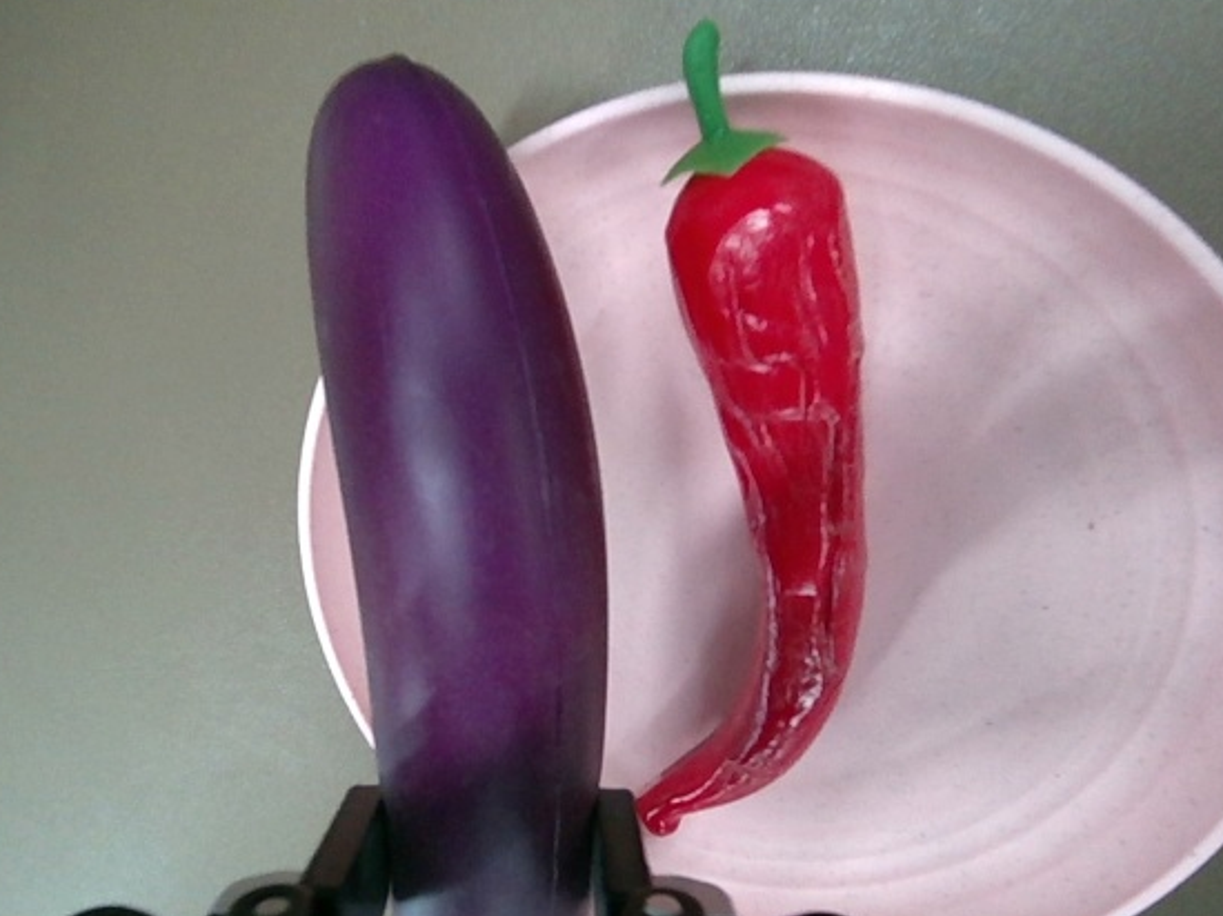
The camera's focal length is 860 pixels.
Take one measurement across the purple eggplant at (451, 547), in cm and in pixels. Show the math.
Physical size: about 3.8 cm
Endpoints: (353, 560), (603, 529)
Size in pixels = sqrt((603 - 353)^2 + (560 - 529)^2) = 252 px
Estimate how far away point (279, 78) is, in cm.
19.4
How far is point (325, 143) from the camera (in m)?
0.12
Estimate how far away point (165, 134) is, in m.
0.21
